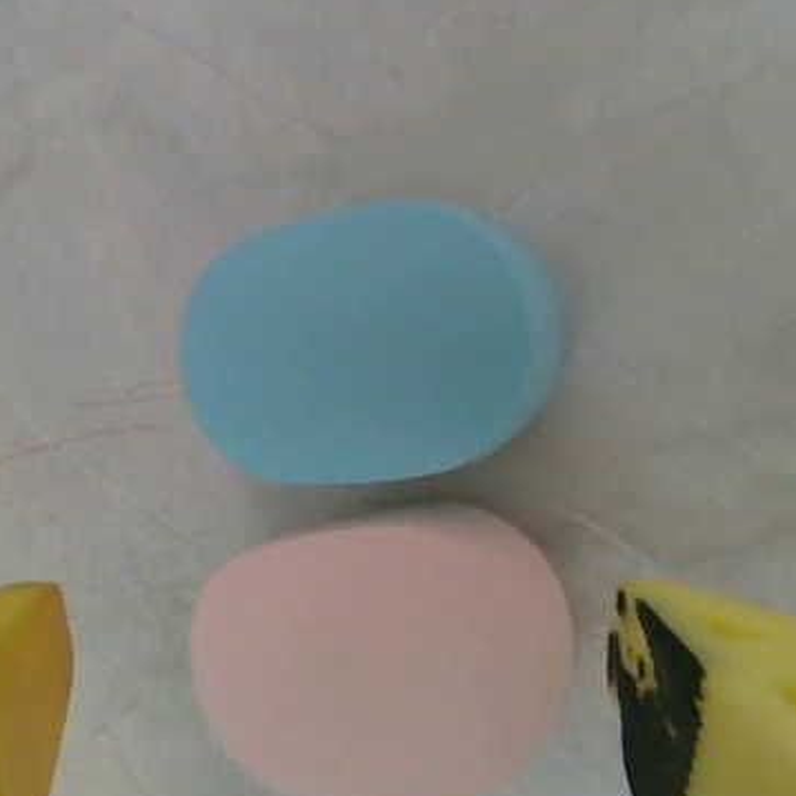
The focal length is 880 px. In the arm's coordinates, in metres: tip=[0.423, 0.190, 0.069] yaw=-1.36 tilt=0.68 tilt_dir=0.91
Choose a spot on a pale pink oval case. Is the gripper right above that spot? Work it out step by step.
Pale pink oval case: at (381, 661)
Spot straight below the gripper: (445, 559)
Error right in the picture ≈ -0.010 m
Error up in the picture ≈ -0.016 m
Picture right, in the arm's axes = (cos(yaw), sin(yaw)) = (cos(-1.36), sin(-1.36)) = (0.209, -0.978)
Picture up, in the arm's axes = (-sin(yaw), cos(yaw)) = (0.978, 0.209)
Move = error right × picture right + error up × picture up = -0.010 × (0.209, -0.978) + (-0.016) × (0.978, 0.209) = (-0.018, 0.006) m
New position = tip + move = (0.423, 0.190) + (-0.018, 0.006) = (0.405, 0.196) m
Length of the move = √((-0.018)² + 0.006²) = 0.019 m
Lined up (within 0.02 m)? 0.019 < 0.02, so yes
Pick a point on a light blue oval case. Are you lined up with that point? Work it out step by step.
Light blue oval case: at (365, 345)
Spot straight below the gripper: (445, 559)
Error right in the picture ≈ -0.011 m
Error up in the picture ≈ 0.029 m
Picture right, in the arm's axes = (cos(yaw), sin(yaw)) = (cos(-1.36), sin(-1.36)) = (0.209, -0.978)
Picture up, in the arm's axes = (-sin(yaw), cos(yaw)) = (0.978, 0.209)
Move = error right × picture right + error up × picture up = -0.011 × (0.209, -0.978) + 0.029 × (0.978, 0.209) = (0.026, 0.017) m
New position = tip + move = (0.423, 0.190) + (0.026, 0.017) = (0.449, 0.207) m
Length of the move = √(0.026² + 0.017²) = 0.031 m
Lined up (within 0.02 m)? 0.031 ≥ 0.02, so no
